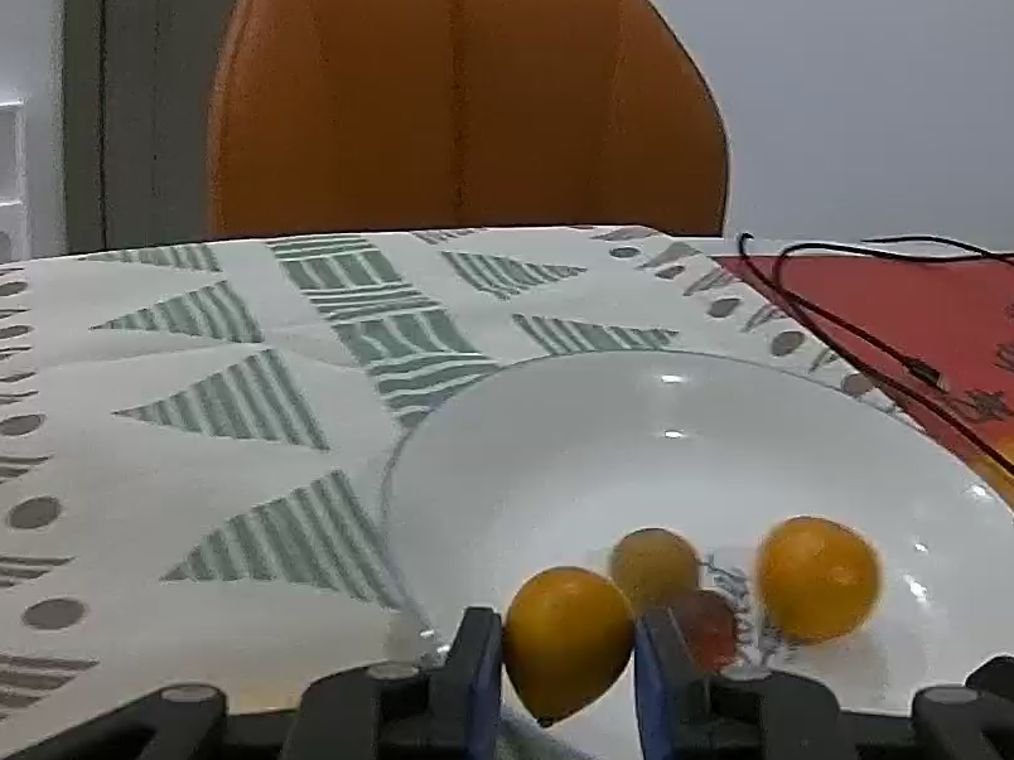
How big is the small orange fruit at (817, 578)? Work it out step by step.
Real size ≈ 3.7 cm
Opposite edges: (817, 517), (817, 642)
Size in the image = 642 − 517 = 125 px
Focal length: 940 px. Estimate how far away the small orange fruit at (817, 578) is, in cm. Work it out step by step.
Distance from the camera = focal length × real size / size in the image = 940 × 3.7 / 125 = 27.8 cm
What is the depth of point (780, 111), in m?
1.19
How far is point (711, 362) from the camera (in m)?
0.35
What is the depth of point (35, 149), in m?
1.38
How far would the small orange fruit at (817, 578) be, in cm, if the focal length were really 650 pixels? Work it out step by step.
Distance from the camera = focal length × real size / size in the image = 650 × 3.7 / 125 = 19.2 cm
